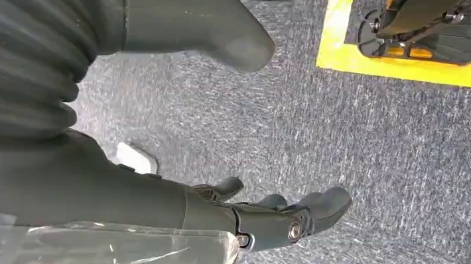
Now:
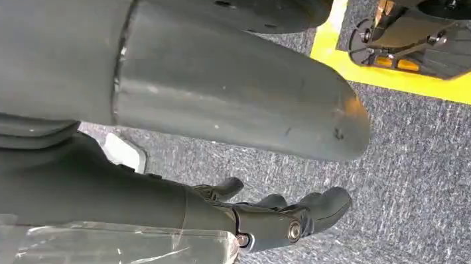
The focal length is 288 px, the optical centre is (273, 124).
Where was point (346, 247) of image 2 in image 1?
[366, 245]
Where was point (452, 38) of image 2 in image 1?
[466, 21]
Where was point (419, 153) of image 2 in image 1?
[438, 143]
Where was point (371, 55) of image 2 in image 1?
[382, 45]
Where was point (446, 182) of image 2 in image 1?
[469, 171]
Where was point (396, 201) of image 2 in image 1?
[416, 194]
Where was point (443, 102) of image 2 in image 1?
[460, 89]
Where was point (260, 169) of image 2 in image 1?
[272, 170]
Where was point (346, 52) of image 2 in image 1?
[355, 45]
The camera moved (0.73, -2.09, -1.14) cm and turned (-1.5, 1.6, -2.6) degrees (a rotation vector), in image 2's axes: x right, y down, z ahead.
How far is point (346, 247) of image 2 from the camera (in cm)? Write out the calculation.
Same point in image 1: (366, 245)
Lens distortion: small
Corrected for the turn = (366, 245) rotated by (1.5, -1.6, 2.6) degrees = (351, 239)
Parallax in y = 239 - 247 = -8 px, too small to triangulate
Depth ≈ 62.1 cm
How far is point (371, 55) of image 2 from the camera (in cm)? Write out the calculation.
Same point in image 1: (382, 45)
Lens distortion: small
Corrected for the turn = (382, 45) rotated by (1.5, -1.6, 2.6) degrees = (377, 43)
Parallax in y = 43 - 55 = -12 px
Pixels from centre = 43 - 124 = -81 px
Depth = (focal length * move down - pixels from centre * move ahead) / parallax = (288 * (-2.09) - (-81) * (-1.14)) / (-12) = (-601.92 - 92.34) / (-12) = -694.26 / (-12) = 57.9 cm
